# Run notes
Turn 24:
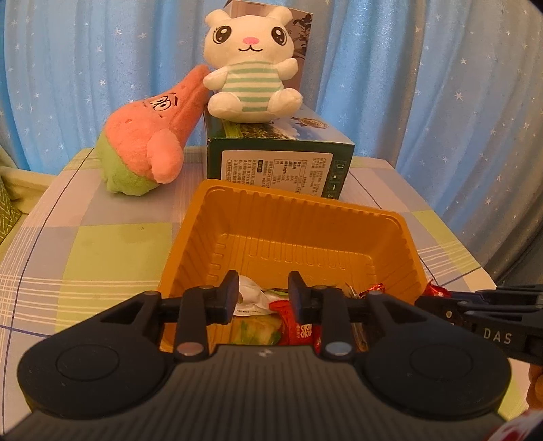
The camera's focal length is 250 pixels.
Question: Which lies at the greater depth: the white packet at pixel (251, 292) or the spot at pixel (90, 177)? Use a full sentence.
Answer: Given the white packet at pixel (251, 292) and the spot at pixel (90, 177), the farther one from the lens is the spot at pixel (90, 177).

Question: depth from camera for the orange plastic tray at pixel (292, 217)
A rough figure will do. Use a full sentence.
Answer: Measured from the camera, the orange plastic tray at pixel (292, 217) is 32 centimetres away.

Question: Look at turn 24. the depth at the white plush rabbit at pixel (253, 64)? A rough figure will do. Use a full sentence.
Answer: The camera depth at the white plush rabbit at pixel (253, 64) is 27 centimetres.

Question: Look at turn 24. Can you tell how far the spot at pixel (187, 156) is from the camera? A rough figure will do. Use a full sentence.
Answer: The spot at pixel (187, 156) appears at a camera distance of 49 centimetres.

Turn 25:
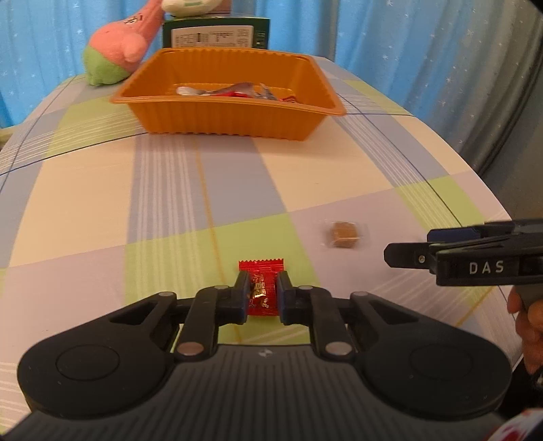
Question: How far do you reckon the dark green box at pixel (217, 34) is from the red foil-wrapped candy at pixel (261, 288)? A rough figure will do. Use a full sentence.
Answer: A string stretched from the dark green box at pixel (217, 34) to the red foil-wrapped candy at pixel (261, 288) would measure 45 centimetres.

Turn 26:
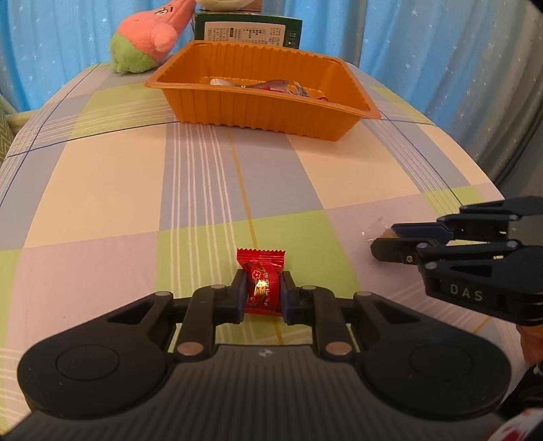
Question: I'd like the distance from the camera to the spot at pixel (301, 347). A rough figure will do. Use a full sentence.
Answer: As far as I can tell, the spot at pixel (301, 347) is 6 centimetres from the camera.

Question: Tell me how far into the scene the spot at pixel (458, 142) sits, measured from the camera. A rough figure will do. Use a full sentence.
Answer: The camera's distance to the spot at pixel (458, 142) comes out to 88 centimetres.

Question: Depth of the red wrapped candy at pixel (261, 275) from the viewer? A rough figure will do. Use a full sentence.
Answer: As far as I can tell, the red wrapped candy at pixel (261, 275) is 15 centimetres from the camera.

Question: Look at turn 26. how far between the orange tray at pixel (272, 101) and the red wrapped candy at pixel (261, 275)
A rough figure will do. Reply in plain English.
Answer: Straight-line distance, the orange tray at pixel (272, 101) to the red wrapped candy at pixel (261, 275): 19 centimetres.

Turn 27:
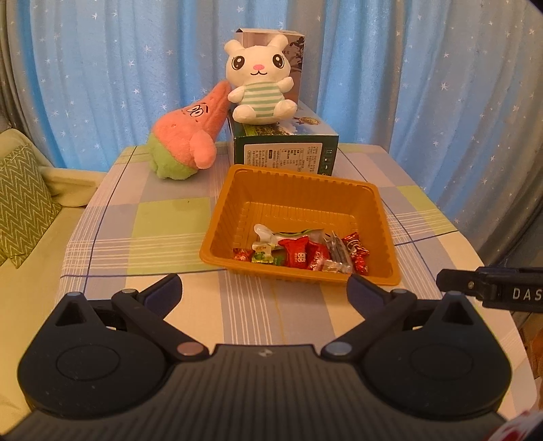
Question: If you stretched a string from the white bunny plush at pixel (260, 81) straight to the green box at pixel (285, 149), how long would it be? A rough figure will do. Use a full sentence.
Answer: The distance of the white bunny plush at pixel (260, 81) from the green box at pixel (285, 149) is about 14 centimetres.

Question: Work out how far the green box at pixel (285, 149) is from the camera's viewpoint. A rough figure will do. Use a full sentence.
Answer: From the viewpoint of this photo, the green box at pixel (285, 149) is 46 centimetres away.

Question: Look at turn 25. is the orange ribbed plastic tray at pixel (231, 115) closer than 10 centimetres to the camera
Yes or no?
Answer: No

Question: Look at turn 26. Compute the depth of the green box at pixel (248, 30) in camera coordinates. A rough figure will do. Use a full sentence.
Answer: The distance between the lens and the green box at pixel (248, 30) is 37 centimetres.

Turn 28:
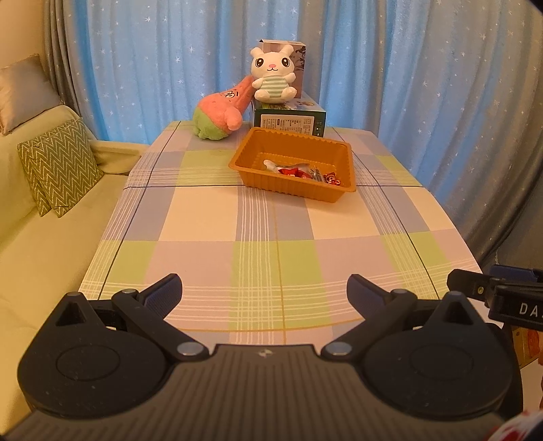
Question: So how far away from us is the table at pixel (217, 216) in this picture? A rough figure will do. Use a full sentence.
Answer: The table at pixel (217, 216) is at a depth of 50 centimetres.

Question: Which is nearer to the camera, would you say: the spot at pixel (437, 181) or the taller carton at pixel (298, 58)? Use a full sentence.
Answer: Between the spot at pixel (437, 181) and the taller carton at pixel (298, 58), the one that comes first in depth is the taller carton at pixel (298, 58).

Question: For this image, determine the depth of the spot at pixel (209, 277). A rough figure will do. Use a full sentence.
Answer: The camera is separated from the spot at pixel (209, 277) by 40 centimetres.

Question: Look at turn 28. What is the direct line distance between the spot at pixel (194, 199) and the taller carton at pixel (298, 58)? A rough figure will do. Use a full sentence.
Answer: The direct distance between the spot at pixel (194, 199) and the taller carton at pixel (298, 58) works out to 54 centimetres.

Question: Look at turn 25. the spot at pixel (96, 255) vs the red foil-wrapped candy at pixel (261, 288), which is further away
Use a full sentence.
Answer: As for the spot at pixel (96, 255) and the red foil-wrapped candy at pixel (261, 288), the farther away is the spot at pixel (96, 255).

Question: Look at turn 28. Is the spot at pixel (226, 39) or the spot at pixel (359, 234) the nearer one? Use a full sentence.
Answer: Of the spot at pixel (226, 39) and the spot at pixel (359, 234), the lower depth value goes to the spot at pixel (359, 234).

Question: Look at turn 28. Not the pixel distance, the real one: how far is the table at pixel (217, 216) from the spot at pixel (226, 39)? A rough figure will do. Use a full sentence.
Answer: The estimated distance from the spot at pixel (226, 39) to the table at pixel (217, 216) is 80 centimetres.

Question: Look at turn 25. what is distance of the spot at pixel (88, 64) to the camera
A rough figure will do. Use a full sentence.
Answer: The camera is separated from the spot at pixel (88, 64) by 36 centimetres.

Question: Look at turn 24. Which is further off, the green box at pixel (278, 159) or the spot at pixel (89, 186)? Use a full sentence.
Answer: Of the green box at pixel (278, 159) and the spot at pixel (89, 186), the one sitting further away is the spot at pixel (89, 186).

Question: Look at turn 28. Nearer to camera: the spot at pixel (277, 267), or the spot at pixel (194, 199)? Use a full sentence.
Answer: Comparing the spot at pixel (277, 267) with the spot at pixel (194, 199), the nearer to the camera is the spot at pixel (277, 267).

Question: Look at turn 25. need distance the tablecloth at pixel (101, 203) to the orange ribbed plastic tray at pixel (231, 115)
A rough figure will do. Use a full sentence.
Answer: A string stretched from the tablecloth at pixel (101, 203) to the orange ribbed plastic tray at pixel (231, 115) would measure 17 centimetres.

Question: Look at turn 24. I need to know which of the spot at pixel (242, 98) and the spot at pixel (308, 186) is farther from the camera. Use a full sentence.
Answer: Comparing the spot at pixel (242, 98) with the spot at pixel (308, 186), the object at greater depth is the spot at pixel (308, 186).

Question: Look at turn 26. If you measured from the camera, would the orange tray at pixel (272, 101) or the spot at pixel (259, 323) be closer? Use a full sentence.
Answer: Between the spot at pixel (259, 323) and the orange tray at pixel (272, 101), the nearer to the camera turns out to be the spot at pixel (259, 323).

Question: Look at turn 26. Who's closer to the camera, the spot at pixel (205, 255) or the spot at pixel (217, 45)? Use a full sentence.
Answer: Of the spot at pixel (205, 255) and the spot at pixel (217, 45), the one in front from the camera's view is the spot at pixel (205, 255).

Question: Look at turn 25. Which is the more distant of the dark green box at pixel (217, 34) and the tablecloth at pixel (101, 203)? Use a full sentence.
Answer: When the dark green box at pixel (217, 34) and the tablecloth at pixel (101, 203) are compared by camera distance, the farther is the dark green box.

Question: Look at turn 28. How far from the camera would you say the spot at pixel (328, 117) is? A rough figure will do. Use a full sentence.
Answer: The spot at pixel (328, 117) lies at roughly 102 centimetres from the camera.

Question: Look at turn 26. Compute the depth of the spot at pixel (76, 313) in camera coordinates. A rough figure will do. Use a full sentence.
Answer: The z-distance from the camera to the spot at pixel (76, 313) is 14 centimetres.

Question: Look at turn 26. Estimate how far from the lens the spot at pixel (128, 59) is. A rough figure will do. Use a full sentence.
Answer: The distance from the camera to the spot at pixel (128, 59) is 38 centimetres.

